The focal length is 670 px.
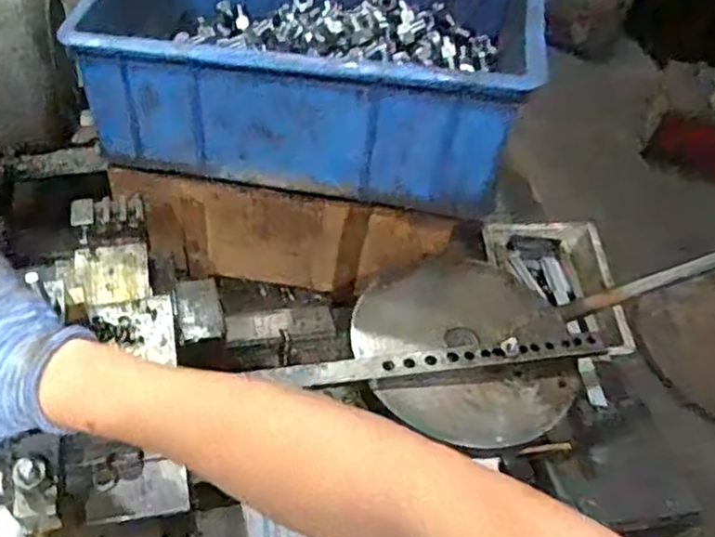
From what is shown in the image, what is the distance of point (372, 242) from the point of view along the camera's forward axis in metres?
0.716

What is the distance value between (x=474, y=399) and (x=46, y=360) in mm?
347

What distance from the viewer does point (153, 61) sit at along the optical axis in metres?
0.554

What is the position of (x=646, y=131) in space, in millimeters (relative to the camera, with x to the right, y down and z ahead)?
(812, -393, 2161)

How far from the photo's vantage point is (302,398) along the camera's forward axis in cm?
33.1

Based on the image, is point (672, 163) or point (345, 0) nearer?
point (345, 0)

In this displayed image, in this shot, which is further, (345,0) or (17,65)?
(345,0)

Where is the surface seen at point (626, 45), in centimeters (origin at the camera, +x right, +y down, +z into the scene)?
(82.8, -70.8, 237.2)

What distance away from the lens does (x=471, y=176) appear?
62.9cm

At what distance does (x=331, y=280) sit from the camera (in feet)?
2.520

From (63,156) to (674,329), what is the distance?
4.850 feet

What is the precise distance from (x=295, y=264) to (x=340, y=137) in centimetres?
19.5

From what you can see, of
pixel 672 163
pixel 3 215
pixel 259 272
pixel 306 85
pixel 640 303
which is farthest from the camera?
pixel 672 163

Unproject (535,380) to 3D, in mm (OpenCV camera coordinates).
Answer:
(142, 94, 593)

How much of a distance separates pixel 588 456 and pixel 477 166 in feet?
1.038

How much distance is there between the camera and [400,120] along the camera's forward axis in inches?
23.00

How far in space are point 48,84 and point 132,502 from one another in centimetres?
43.7

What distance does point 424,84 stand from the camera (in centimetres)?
54.8

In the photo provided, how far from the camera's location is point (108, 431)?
1.135 ft

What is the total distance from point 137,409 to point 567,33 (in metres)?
2.397

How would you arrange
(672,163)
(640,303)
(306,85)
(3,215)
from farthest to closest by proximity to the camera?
(672,163) > (640,303) > (3,215) > (306,85)

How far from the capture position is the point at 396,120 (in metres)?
0.584
